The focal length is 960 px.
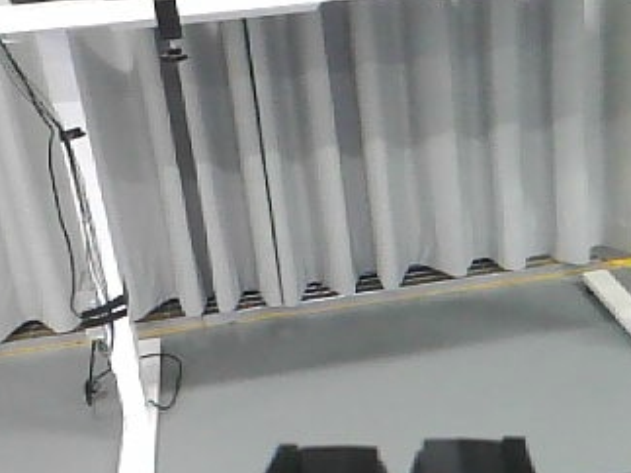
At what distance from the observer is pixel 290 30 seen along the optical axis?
203.1cm

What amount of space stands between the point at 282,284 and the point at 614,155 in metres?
0.84

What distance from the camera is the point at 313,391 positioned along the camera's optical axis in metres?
1.94

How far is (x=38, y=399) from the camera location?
2.02 meters

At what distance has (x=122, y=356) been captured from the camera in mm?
1764

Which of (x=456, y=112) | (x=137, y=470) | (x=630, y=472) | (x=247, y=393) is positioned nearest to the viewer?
(x=630, y=472)

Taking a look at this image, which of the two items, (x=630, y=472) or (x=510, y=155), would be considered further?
(x=510, y=155)

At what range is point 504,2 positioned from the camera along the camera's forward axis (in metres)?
2.04

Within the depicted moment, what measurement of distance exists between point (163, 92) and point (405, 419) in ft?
2.77

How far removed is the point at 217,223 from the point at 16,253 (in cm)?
45.5

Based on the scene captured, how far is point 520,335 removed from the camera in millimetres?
2050

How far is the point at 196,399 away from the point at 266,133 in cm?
57.7

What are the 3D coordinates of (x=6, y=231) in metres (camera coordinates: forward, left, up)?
(2.207, 0.677, 0.010)

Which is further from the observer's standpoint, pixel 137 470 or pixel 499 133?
pixel 499 133

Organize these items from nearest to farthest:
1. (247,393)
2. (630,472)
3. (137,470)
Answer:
(630,472)
(137,470)
(247,393)

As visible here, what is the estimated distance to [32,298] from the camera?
2.25m

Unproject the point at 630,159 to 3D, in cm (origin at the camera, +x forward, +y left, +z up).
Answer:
(224.6, -74.9, 18.5)

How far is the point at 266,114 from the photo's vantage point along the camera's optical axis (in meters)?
2.07

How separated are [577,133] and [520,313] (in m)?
0.43

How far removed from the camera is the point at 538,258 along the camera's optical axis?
2343 millimetres

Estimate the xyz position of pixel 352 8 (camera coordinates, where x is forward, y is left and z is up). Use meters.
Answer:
(2.020, -0.079, 0.475)

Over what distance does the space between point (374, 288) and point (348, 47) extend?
570 mm

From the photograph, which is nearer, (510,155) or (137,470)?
(137,470)
